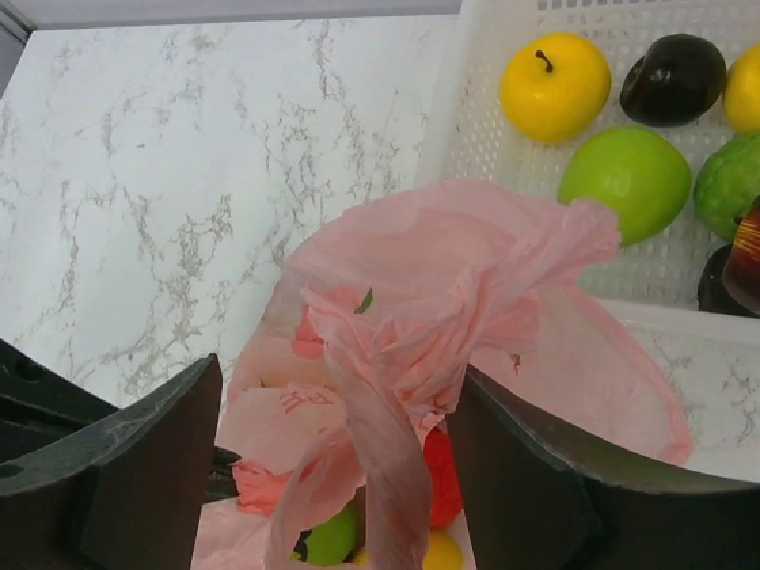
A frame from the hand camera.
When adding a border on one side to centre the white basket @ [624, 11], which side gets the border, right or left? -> right
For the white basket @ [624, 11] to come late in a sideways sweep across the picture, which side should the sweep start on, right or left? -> left
